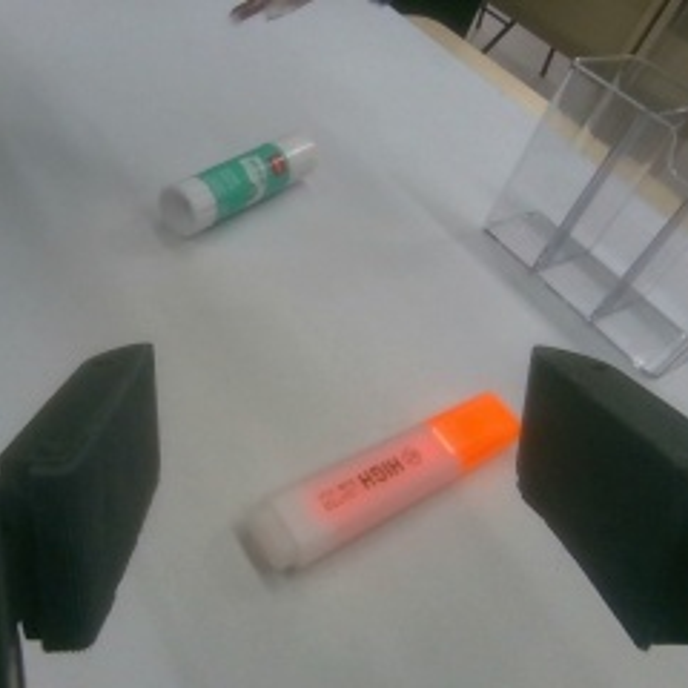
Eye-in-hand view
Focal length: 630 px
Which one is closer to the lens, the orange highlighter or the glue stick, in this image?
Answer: orange highlighter
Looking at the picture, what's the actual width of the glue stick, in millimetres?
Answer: 25
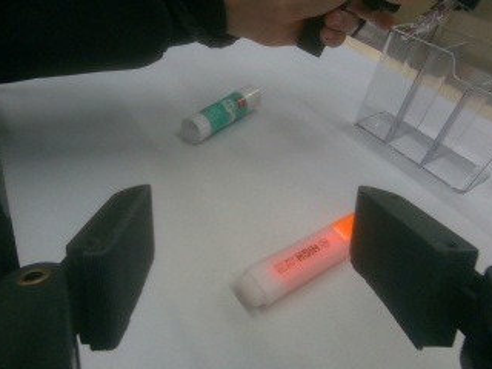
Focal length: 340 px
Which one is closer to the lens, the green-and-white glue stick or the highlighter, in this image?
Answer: highlighter
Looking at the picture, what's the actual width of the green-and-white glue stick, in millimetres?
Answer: 25
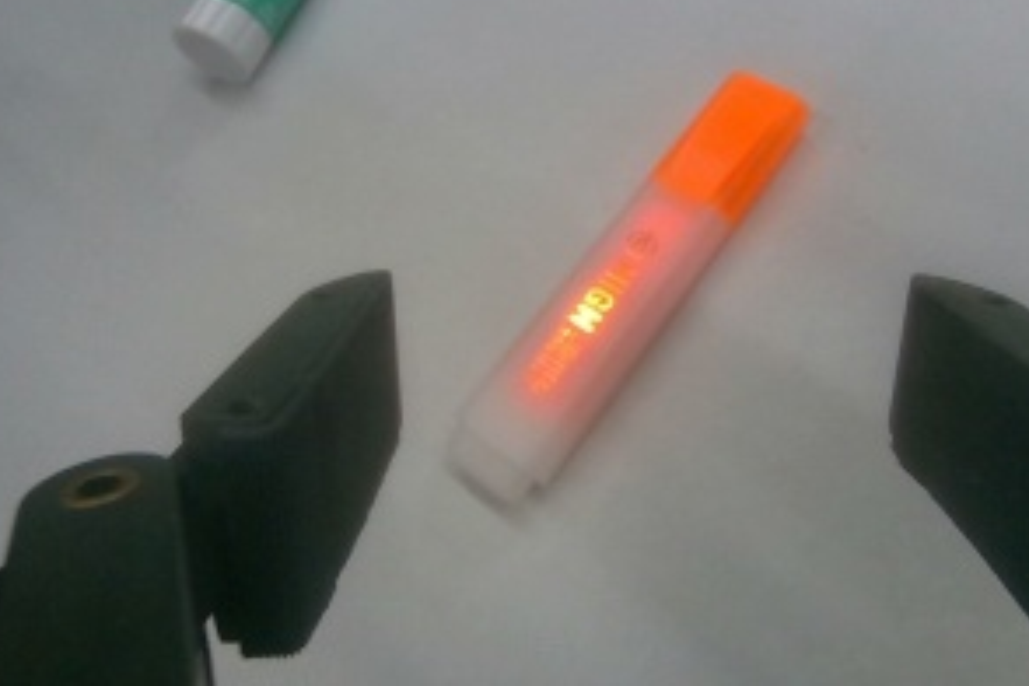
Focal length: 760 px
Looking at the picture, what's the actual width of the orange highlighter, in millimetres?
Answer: 23
